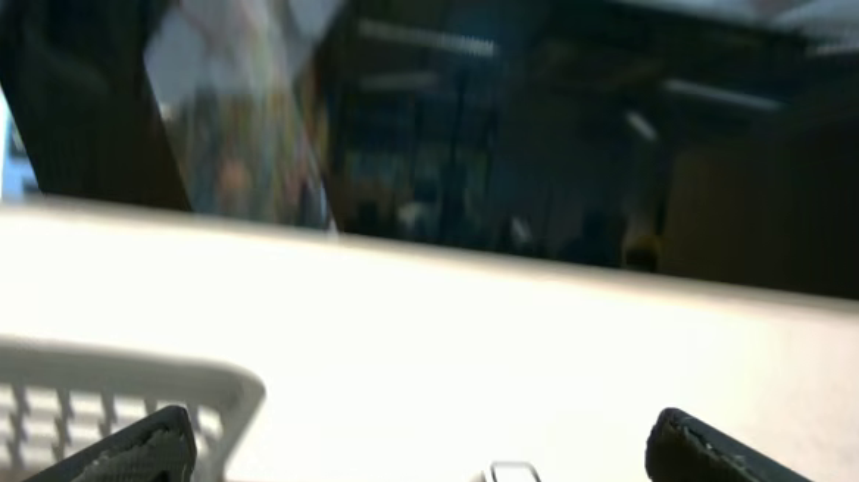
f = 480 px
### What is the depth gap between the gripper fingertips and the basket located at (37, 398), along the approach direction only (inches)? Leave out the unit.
8.7

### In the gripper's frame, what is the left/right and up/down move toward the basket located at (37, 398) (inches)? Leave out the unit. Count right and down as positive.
(-12.0, 7.5)

